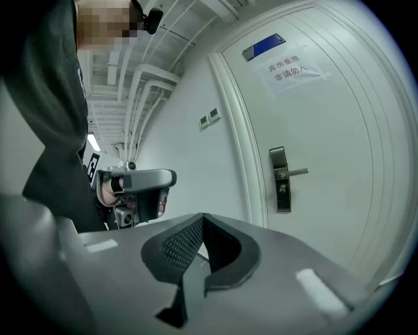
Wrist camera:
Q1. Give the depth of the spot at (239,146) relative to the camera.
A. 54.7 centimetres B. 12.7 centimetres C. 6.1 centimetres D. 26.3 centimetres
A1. A

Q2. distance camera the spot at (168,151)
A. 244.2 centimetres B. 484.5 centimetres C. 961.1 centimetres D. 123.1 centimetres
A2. D

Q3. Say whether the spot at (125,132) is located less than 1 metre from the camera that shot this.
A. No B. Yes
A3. A

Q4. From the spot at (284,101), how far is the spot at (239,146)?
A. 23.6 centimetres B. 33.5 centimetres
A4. B

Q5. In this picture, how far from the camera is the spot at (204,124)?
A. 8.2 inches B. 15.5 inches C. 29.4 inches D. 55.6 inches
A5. C

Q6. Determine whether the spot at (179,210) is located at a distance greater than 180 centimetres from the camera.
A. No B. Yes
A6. A

